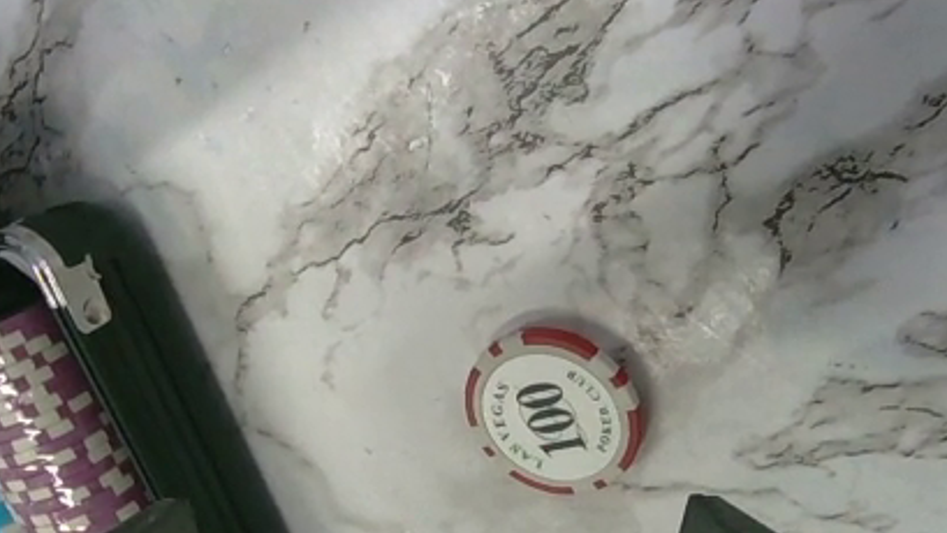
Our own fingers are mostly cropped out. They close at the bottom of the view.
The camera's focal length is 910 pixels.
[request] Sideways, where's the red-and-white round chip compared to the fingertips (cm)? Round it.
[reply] 2 cm to the right
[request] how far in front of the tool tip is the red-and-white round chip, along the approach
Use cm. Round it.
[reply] 4 cm
